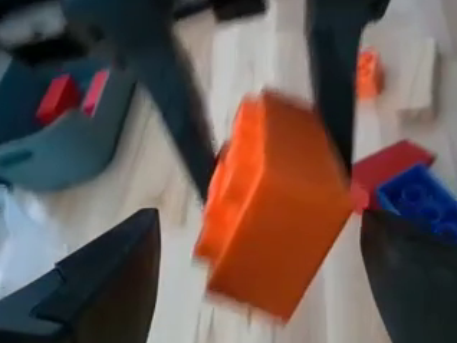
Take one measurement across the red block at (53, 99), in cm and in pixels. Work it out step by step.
Physical size ≈ 5.4 cm
Edge pixels: (36, 110), (75, 86)
Apparent size = √((75 − 36)² + (110 − 86)²) = 46 px
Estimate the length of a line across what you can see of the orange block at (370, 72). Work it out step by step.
Physical size ≈ 4.0 cm
Edge pixels: (370, 49), (370, 98)
Apparent size = 98 − 49 = 49 px
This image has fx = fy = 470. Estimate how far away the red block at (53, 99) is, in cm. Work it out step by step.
Depth = focal length × physical size / apparent size = 470 × 5.4 / 46 = 55.2 cm
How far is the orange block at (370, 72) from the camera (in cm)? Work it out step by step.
Depth = focal length × physical size / apparent size = 470 × 4.0 / 49 = 38.4 cm
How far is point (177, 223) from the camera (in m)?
0.376
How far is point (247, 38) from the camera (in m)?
0.505
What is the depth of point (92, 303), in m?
0.065
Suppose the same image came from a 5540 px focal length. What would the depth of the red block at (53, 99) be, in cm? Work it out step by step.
Depth = focal length × physical size / apparent size = 5540 × 5.4 / 46 = 650.3 cm
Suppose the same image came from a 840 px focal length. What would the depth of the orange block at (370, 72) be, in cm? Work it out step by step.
Depth = focal length × physical size / apparent size = 840 × 4.0 / 49 = 68.6 cm
